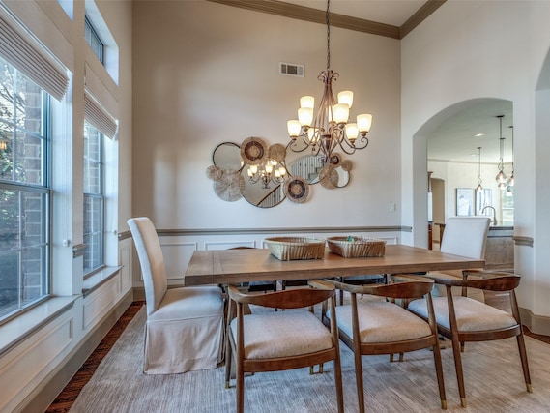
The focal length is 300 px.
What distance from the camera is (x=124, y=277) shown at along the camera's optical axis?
3.33 metres

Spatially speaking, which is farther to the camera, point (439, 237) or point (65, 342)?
point (439, 237)

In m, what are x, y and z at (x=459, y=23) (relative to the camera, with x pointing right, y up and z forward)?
(2.20, 2.17, 3.45)

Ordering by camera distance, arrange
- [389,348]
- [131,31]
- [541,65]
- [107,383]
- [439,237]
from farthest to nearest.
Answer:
[439,237]
[131,31]
[541,65]
[107,383]
[389,348]

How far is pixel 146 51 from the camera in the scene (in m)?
3.69

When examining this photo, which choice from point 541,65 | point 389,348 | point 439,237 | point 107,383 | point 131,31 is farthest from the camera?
point 439,237

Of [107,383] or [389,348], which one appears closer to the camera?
[389,348]

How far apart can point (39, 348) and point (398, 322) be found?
78.2 inches

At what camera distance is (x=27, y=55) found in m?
1.58

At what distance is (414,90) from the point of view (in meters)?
4.18

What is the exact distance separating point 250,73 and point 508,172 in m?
10.7

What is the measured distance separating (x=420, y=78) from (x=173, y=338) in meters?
4.30

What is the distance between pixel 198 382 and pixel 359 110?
3829 millimetres

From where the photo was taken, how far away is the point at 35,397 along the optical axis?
161 centimetres

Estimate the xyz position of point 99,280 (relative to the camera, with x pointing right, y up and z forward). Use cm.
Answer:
(-149, -62, 259)

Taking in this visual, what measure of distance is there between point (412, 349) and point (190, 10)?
4.33m

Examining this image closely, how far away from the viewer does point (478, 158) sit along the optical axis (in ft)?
30.3

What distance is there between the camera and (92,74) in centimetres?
241

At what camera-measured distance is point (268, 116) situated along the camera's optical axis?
399 cm

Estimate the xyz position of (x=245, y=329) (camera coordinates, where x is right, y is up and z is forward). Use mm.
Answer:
(-158, -662, 1611)

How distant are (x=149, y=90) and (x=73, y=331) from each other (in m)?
2.79

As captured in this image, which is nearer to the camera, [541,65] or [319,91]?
[541,65]

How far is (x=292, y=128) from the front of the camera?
255 centimetres
